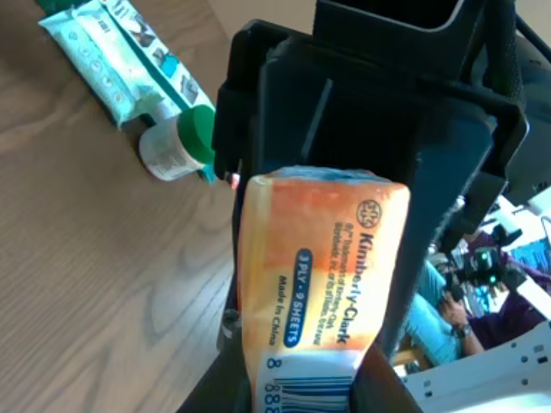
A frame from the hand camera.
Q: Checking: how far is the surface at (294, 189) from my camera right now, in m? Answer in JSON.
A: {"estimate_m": 0.068}
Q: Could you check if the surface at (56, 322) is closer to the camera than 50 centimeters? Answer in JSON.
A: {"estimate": true}
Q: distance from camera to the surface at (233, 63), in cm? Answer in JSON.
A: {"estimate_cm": 16.1}
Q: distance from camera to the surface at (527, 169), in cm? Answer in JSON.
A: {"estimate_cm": 21.2}
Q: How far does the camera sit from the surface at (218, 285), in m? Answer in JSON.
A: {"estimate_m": 0.596}
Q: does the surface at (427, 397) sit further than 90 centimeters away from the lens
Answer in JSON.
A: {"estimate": false}
